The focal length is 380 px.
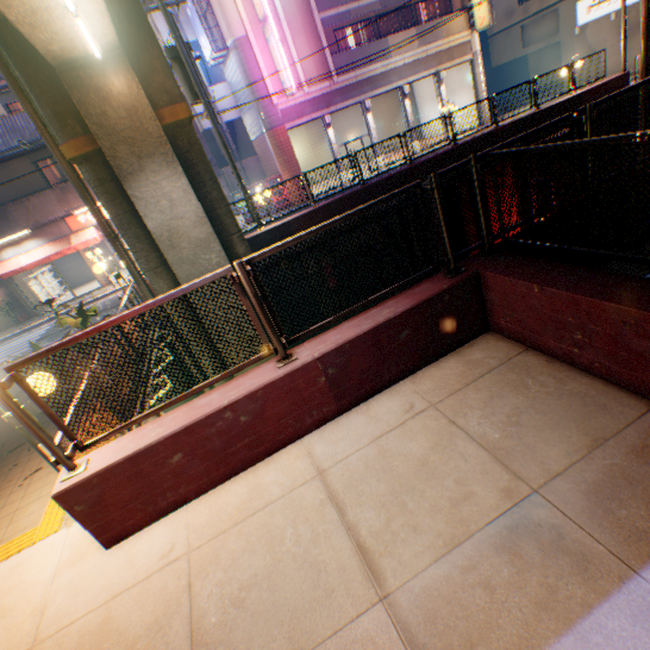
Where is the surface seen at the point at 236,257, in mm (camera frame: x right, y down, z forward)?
(-2674, -2020, 11905)

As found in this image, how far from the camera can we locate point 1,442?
8060 millimetres

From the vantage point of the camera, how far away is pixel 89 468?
409cm

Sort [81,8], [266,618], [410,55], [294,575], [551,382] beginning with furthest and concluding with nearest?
[410,55] → [81,8] → [551,382] → [294,575] → [266,618]

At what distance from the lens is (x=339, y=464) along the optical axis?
410 cm

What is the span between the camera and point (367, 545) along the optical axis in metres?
3.18

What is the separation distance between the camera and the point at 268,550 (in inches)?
138

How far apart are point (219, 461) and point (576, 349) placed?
415cm

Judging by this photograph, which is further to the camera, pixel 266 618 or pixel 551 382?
pixel 551 382

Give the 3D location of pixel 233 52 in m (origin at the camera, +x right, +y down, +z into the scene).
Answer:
(-4.96, -14.99, 22.02)

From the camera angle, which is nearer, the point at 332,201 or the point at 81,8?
the point at 81,8

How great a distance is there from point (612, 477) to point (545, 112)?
63.2ft

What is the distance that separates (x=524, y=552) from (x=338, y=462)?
6.48 feet

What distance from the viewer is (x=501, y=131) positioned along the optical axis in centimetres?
1651

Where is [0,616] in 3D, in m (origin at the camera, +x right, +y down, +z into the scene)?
(-3.36, 3.04, 4.02)

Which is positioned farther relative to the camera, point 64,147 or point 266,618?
point 64,147

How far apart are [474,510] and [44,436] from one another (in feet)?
13.7

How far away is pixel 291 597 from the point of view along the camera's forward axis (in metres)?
3.04

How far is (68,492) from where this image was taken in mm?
3952

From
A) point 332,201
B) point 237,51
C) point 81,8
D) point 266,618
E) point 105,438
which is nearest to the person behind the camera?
point 266,618

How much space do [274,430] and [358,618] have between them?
2213 mm

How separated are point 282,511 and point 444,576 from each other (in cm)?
172

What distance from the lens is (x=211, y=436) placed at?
4.30m
